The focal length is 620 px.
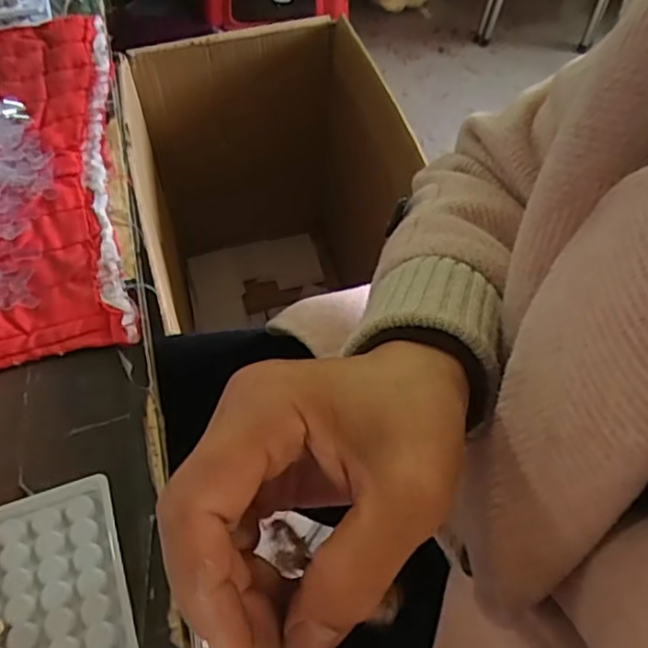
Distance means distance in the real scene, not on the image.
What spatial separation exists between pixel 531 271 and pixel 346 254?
107.0 cm

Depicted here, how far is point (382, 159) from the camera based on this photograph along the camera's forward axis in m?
1.17

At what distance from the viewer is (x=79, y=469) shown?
0.32 meters

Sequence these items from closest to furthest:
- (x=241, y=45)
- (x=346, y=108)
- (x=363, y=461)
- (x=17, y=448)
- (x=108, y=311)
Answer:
(x=363, y=461) → (x=17, y=448) → (x=108, y=311) → (x=241, y=45) → (x=346, y=108)

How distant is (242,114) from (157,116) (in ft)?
0.44

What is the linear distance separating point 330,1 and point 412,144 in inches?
19.67

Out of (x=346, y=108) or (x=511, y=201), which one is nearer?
(x=511, y=201)

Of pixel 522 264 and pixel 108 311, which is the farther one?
pixel 108 311

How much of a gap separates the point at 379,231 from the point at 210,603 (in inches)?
46.14

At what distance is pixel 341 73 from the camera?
0.95 meters

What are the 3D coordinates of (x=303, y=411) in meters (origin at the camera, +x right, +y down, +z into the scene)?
(-0.006, 0.025, 0.187)

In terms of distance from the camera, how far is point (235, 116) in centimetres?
96.9

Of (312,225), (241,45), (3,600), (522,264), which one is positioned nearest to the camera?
(522,264)

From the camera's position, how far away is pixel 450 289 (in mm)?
264

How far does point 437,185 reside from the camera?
34.4 centimetres

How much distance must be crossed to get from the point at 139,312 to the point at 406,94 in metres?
1.31

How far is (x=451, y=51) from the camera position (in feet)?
5.26

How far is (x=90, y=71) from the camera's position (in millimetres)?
454

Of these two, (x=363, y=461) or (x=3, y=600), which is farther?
(x=3, y=600)

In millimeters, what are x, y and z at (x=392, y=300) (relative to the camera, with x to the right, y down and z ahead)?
(30, -11, 269)

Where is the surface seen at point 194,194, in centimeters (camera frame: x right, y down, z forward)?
(-23.3, -23.4, 109.4)

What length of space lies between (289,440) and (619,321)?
0.11m

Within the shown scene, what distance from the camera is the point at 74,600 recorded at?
0.943 ft
